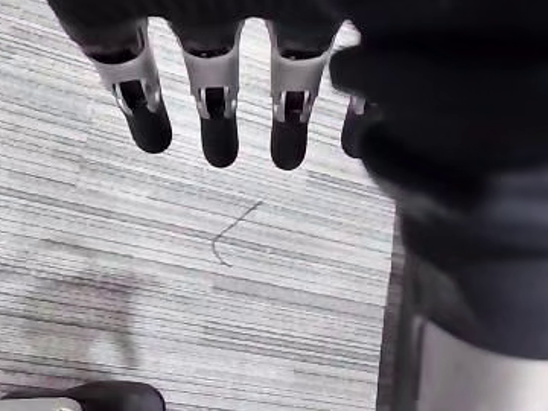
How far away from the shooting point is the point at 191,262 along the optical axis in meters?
0.59

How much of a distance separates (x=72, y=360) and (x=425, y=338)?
0.53 m

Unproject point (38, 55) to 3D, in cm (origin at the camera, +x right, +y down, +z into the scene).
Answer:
(-29.9, -18.7, 61.6)

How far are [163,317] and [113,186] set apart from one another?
0.18m

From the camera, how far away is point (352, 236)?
67.7 centimetres

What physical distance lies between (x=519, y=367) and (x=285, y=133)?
0.439ft

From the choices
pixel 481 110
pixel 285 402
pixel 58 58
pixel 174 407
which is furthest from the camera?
pixel 58 58

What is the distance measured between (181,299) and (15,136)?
0.920 ft

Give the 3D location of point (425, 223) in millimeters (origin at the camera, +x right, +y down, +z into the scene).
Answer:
(21, 3, 66)

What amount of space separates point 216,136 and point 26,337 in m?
0.45

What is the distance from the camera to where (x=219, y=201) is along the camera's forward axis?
630mm

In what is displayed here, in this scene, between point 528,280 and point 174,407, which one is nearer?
point 528,280

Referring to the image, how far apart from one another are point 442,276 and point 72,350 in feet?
1.77

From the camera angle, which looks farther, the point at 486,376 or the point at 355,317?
the point at 355,317

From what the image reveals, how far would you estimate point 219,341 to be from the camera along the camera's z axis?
0.57 meters

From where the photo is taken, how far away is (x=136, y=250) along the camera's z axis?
574 millimetres

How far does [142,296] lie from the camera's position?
55.9 cm

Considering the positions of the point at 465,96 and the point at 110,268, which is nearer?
the point at 465,96

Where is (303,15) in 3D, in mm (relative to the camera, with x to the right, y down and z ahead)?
(5, -34, 89)

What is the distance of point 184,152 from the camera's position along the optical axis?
25.05 inches

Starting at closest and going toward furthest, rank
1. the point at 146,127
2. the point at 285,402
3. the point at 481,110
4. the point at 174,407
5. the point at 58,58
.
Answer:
the point at 481,110 → the point at 146,127 → the point at 174,407 → the point at 285,402 → the point at 58,58

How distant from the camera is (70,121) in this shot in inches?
23.67

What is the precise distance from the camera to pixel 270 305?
0.60 metres
